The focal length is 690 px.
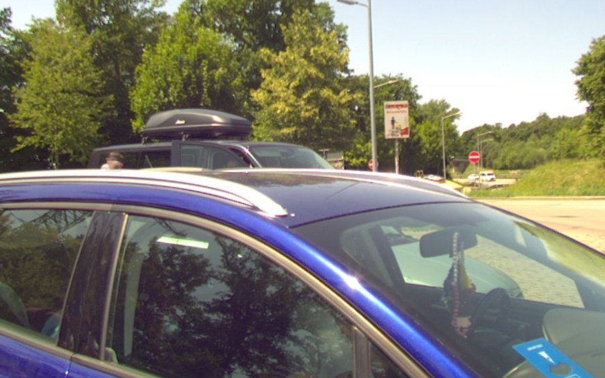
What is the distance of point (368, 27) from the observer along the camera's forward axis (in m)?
27.1

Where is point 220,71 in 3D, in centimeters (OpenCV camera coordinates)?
(-419, -579, 3453)

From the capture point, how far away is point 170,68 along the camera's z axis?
3448 centimetres

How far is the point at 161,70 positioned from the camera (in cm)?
3541

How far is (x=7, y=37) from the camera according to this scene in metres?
42.2

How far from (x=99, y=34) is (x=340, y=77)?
25096 millimetres

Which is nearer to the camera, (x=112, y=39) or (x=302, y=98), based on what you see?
(x=302, y=98)

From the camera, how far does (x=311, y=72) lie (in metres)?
23.6

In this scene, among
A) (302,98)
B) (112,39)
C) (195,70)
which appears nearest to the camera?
(302,98)

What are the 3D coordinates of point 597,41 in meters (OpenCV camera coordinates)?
(22.10, -10.76, 52.69)

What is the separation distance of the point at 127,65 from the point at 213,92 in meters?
21.2

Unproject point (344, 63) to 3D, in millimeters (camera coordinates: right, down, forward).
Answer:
(1469, -4276, 24156)

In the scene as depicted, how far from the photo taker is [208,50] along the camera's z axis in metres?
35.3

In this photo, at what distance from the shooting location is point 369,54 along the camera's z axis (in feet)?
89.1

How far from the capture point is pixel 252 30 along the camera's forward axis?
70.4 m

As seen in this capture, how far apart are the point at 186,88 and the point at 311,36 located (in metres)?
11.3

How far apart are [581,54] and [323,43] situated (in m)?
32.4

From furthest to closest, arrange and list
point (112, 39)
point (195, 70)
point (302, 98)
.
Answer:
point (112, 39) → point (195, 70) → point (302, 98)

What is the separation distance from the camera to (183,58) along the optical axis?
34373 millimetres

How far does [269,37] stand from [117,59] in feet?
91.6

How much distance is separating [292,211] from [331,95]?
68.8ft
